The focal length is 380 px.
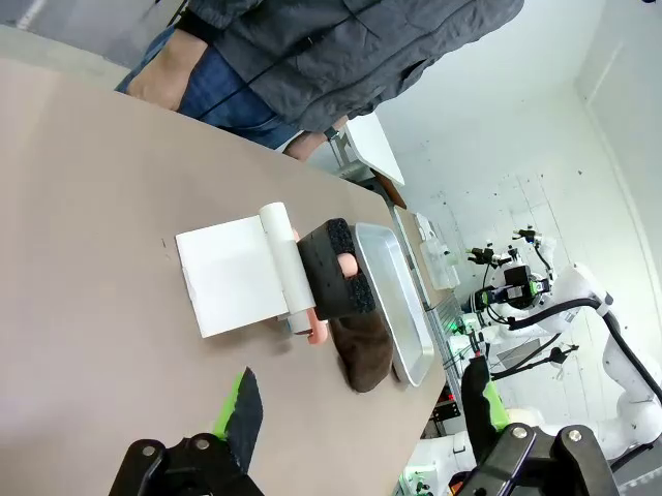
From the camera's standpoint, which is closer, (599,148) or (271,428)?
(271,428)

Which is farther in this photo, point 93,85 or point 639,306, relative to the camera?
point 639,306

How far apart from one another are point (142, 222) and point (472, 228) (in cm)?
371.2

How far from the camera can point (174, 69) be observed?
47.1 cm

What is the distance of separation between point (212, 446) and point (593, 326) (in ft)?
13.135

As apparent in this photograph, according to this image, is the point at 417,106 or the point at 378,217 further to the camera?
the point at 417,106

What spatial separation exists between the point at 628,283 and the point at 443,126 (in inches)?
99.17

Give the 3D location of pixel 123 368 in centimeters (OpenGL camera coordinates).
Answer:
(-15.6, -8.7, -24.4)

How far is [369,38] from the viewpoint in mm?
486

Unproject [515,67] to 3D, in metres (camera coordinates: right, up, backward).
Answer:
(1.582, 1.592, -2.677)

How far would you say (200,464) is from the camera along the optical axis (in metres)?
0.090

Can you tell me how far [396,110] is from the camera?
3.162 meters

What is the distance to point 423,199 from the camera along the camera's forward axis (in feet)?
12.603

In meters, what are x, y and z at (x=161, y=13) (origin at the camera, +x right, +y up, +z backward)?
(-0.904, 1.279, -1.575)

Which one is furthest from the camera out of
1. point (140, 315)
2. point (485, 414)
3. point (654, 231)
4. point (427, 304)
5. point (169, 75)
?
point (654, 231)

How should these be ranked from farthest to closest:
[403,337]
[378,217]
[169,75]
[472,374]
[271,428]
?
[378,217]
[403,337]
[169,75]
[271,428]
[472,374]

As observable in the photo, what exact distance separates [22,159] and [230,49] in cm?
36.2

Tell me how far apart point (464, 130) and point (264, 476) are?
3.893 metres

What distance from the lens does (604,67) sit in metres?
2.301

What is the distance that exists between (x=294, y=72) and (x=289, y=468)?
0.535 m

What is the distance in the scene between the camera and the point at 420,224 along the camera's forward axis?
8.191 feet

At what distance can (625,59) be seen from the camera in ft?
6.306

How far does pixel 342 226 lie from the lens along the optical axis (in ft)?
1.013
